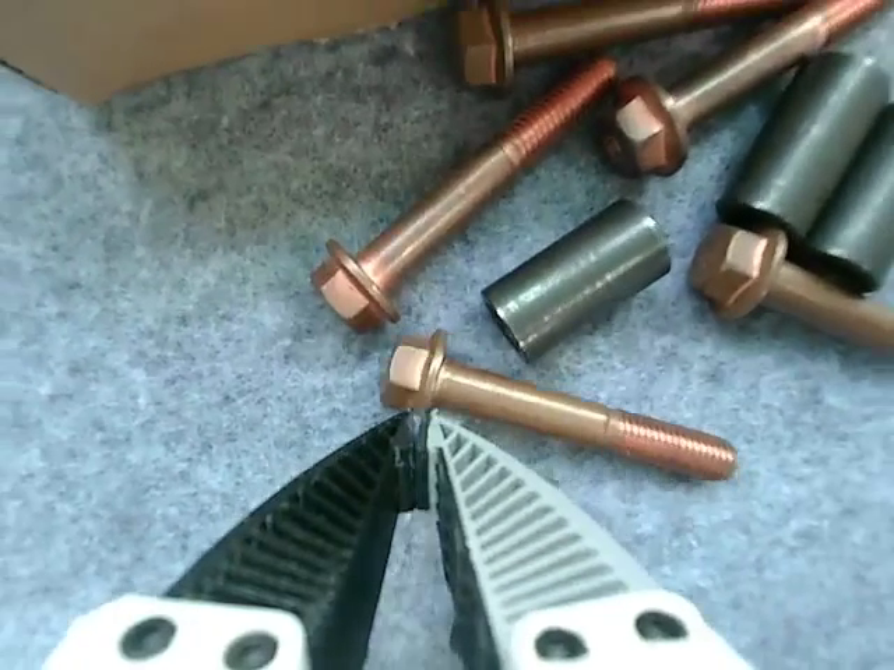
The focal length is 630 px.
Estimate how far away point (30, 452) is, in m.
0.131
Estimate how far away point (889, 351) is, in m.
0.126
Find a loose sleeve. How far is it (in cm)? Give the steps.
Pixel: (580, 277)
Endpoints: (556, 241), (601, 308)
Apparent span = √((601 − 556)² + (308 − 241)²) = 81 px
Actual span ≈ 1.5 cm
Depth = focal length × actual span ÷ apparent span = 630 × 1.5 ÷ 81 = 11.7 cm
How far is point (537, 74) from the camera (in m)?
0.129
